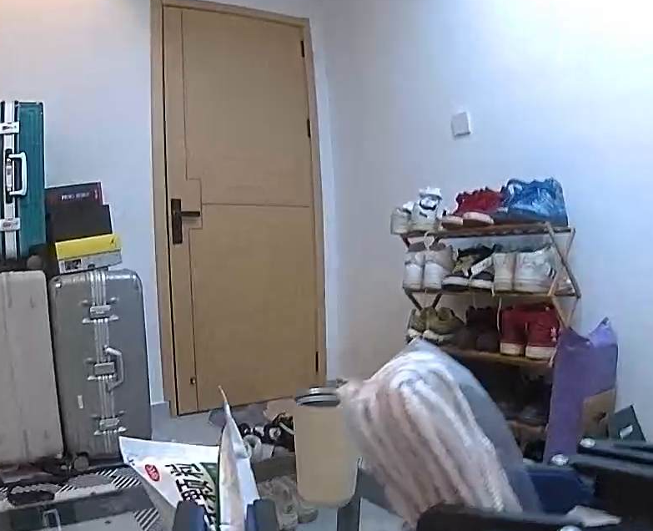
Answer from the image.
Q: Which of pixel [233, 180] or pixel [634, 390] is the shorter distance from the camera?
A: From the camera's viewpoint, the closer of pixel [233, 180] and pixel [634, 390] is pixel [634, 390].
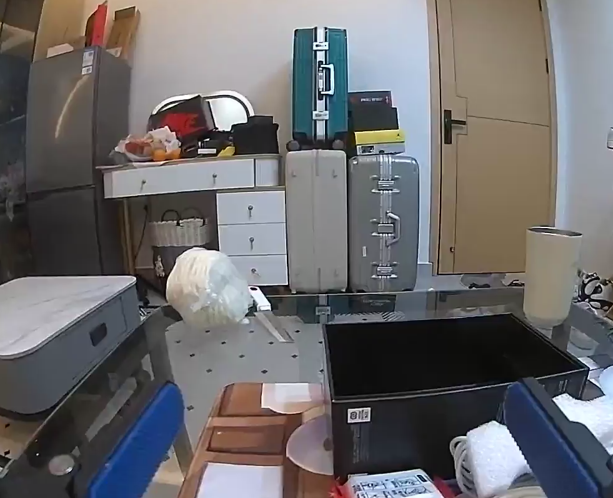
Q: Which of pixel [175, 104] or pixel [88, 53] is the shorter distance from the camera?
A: From the camera's viewpoint, the closer of pixel [175, 104] and pixel [88, 53] is pixel [88, 53].
